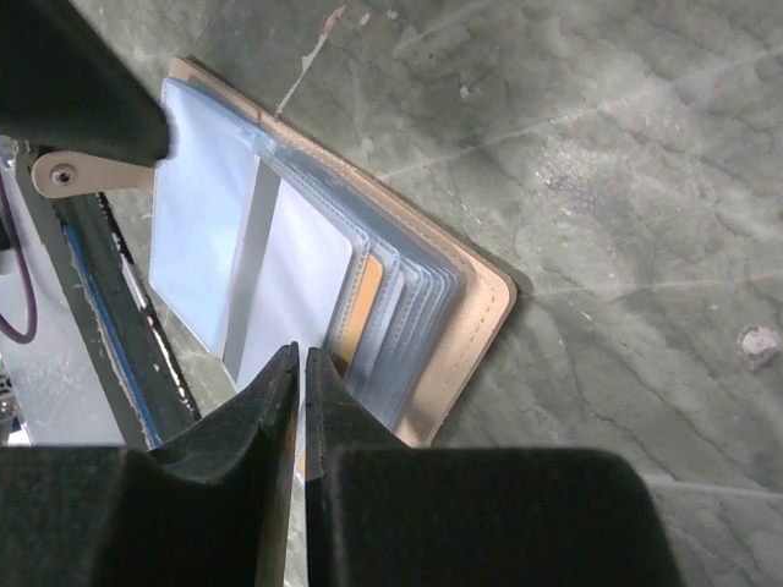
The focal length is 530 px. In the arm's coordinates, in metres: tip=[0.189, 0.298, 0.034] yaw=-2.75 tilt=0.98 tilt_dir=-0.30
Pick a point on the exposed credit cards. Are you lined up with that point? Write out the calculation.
Exposed credit cards: pixel (296, 262)
Where the gripper would land if lowered vertically: (362, 335)
Error right in the image ≈ -0.010 m
Error up in the image ≈ 0.025 m
Image right, in the arm's axes = (cos(yaw), sin(yaw)) = (cos(-2.75), sin(-2.75)) = (-0.924, -0.382)
Image up, in the arm's axes = (-sin(yaw), cos(yaw)) = (0.382, -0.924)
Move = error right · image right + error up · image up = -0.010 · (-0.924, -0.382) + 0.025 · (0.382, -0.924) = (0.019, -0.019) m
Goal = tip + move = (0.189, 0.298) + (0.019, -0.019) = (0.208, 0.279) m
Length of the move = √(0.019² + (-0.019)²) = 0.027 m
Lined up (within 0.02 m)? 0.027 ≥ 0.02, so no
